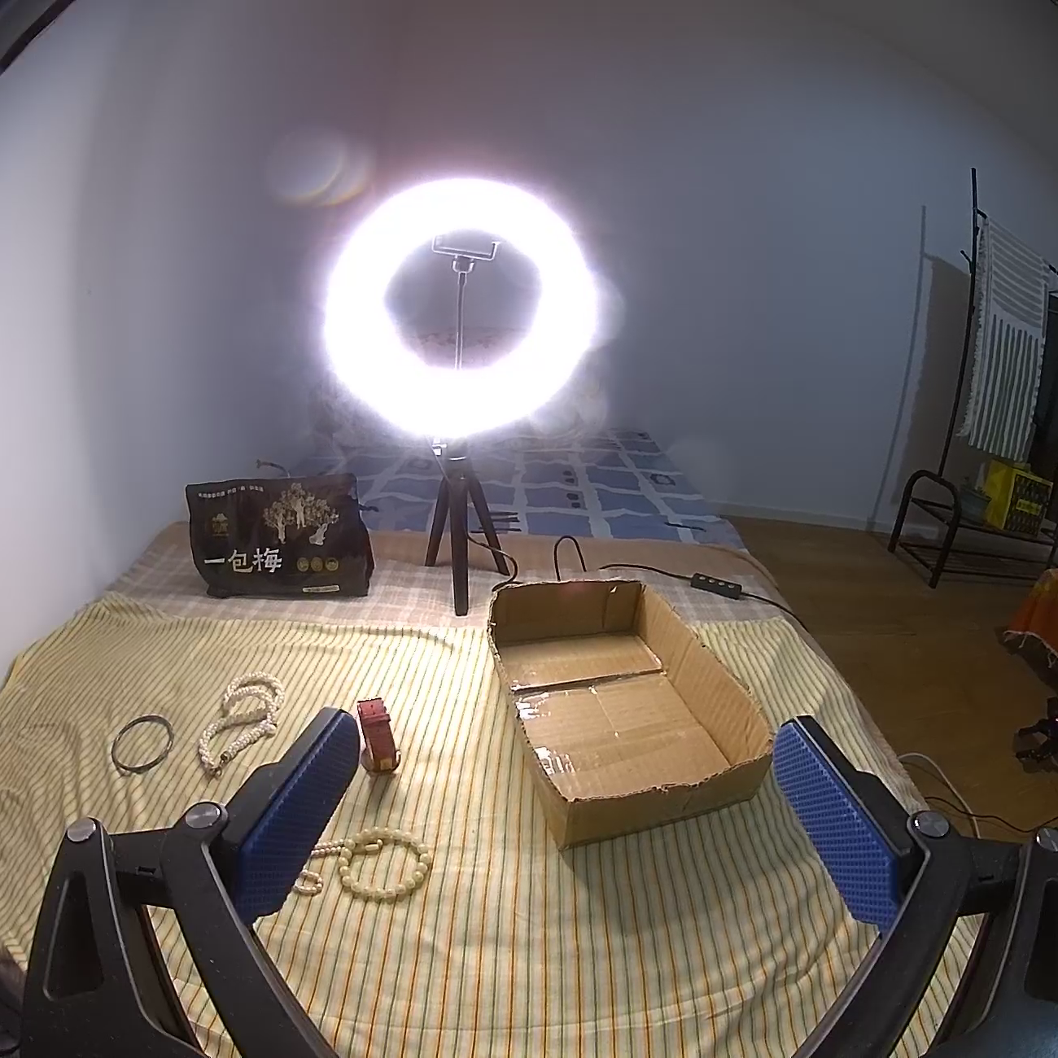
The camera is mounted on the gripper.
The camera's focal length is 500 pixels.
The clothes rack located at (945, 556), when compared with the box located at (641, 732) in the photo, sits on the right.
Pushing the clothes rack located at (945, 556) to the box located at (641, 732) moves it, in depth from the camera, closer
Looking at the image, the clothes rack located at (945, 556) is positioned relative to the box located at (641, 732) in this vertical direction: up.
